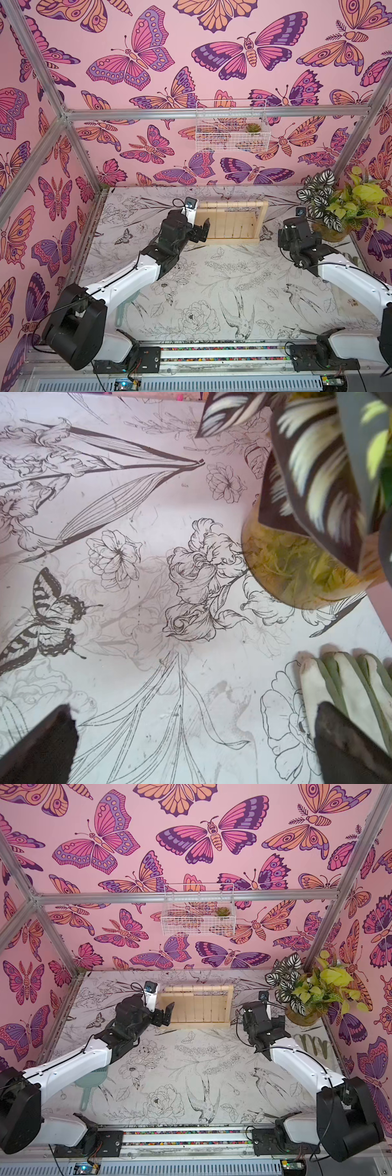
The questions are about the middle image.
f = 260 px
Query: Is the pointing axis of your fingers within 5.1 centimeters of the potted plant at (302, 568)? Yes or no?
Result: no
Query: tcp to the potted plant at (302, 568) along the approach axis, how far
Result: 17.5 centimeters
